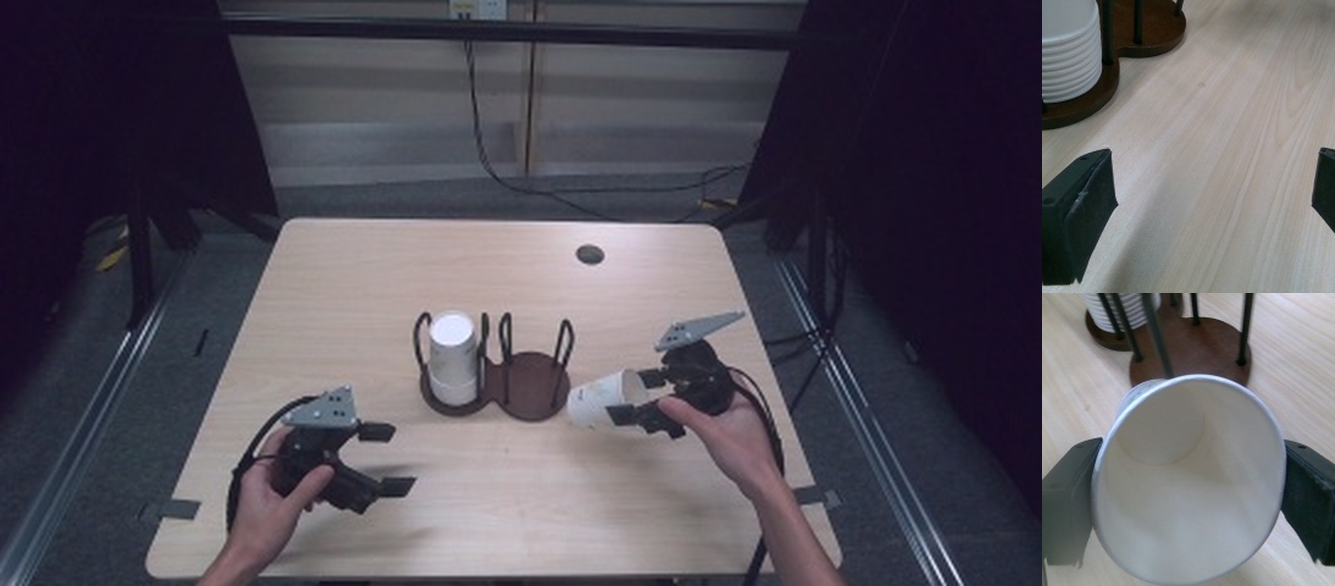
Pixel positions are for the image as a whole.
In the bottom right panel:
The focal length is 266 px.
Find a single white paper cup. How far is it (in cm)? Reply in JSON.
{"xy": [1190, 475], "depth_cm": 14.1}
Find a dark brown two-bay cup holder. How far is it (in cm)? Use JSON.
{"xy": [1200, 352], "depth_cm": 23.2}
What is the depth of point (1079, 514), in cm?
7.0
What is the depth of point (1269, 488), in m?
0.09
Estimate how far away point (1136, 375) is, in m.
0.24
